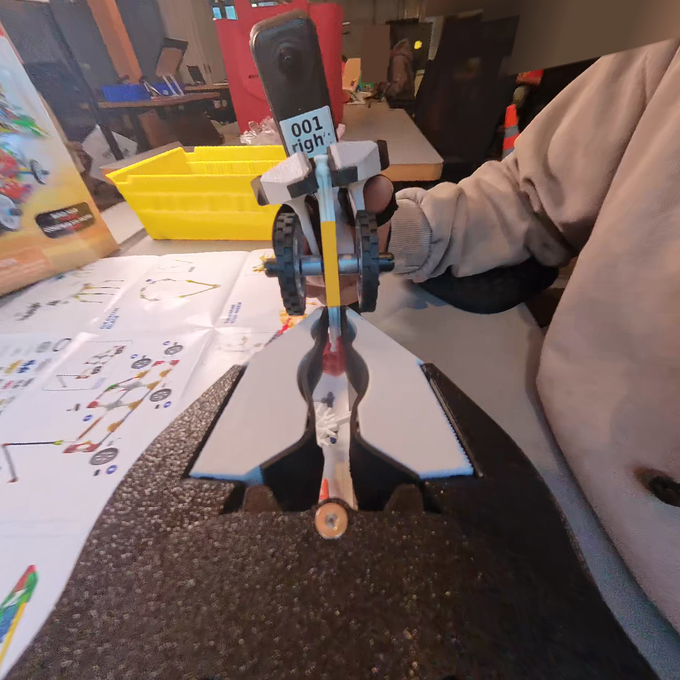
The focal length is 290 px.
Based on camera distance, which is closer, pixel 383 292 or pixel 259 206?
pixel 383 292

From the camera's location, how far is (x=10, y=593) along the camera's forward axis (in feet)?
0.511

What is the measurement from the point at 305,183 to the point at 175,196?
43.3 centimetres

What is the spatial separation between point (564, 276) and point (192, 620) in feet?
1.520

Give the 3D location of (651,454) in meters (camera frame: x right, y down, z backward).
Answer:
(0.165, 0.061, -0.151)

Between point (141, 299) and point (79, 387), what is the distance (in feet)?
0.456

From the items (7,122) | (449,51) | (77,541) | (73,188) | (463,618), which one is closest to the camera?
(463,618)

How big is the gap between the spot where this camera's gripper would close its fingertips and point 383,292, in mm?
215

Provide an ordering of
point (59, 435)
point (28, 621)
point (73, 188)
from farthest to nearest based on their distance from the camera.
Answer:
1. point (73, 188)
2. point (59, 435)
3. point (28, 621)

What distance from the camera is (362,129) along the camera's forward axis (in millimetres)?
924

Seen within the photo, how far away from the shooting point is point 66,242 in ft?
1.347

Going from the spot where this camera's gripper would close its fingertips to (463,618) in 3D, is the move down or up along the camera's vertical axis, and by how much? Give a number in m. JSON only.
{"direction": "down", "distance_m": 0.055}

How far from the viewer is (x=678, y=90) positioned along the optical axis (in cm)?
17.4

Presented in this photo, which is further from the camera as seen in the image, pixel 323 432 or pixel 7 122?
pixel 7 122

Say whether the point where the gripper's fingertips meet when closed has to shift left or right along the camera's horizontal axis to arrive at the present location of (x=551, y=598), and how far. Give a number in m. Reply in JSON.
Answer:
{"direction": "right", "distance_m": 0.032}

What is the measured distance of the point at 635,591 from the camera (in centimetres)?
14.7

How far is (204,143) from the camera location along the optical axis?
893mm

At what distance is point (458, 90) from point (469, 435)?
1300mm

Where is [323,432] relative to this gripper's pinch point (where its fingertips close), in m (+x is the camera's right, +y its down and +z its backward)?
(-0.013, 0.085, -0.064)

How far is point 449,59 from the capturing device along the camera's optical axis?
39.38 inches

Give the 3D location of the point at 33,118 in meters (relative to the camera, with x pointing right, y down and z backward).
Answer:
(-0.377, -0.272, -0.351)

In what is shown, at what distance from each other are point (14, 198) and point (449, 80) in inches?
49.67

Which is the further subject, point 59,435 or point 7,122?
point 7,122

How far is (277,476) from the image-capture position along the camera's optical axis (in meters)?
0.066

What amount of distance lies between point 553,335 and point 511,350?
0.041 meters

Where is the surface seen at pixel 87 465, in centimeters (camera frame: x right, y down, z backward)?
(-18.3, 9.1, -20.7)

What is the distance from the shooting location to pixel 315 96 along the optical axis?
0.679 ft
